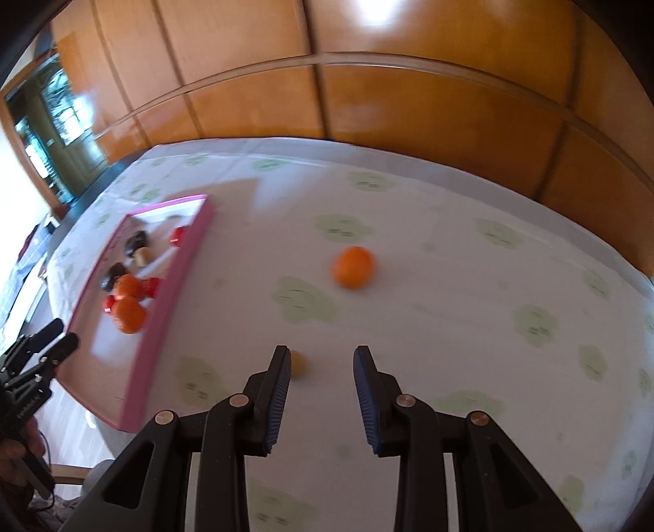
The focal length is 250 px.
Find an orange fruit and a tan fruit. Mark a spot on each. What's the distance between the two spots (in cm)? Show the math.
Orange fruit: at (353, 267), depth: about 21.7 cm
Tan fruit: at (299, 363), depth: about 20.0 cm
Difference in the image plane: about 9.2 cm
Depth difference = 21.7 - 20.0 = 1.7 cm
Total distance = sqrt(difference in the image plane^2 + depth difference^2) = sqrt(9.2^2 + 1.7^2) = 9.4 cm
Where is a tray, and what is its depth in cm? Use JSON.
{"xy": [164, 310], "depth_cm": 22.7}
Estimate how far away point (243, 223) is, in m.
0.30
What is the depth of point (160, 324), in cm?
22.0
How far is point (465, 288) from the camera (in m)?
0.22
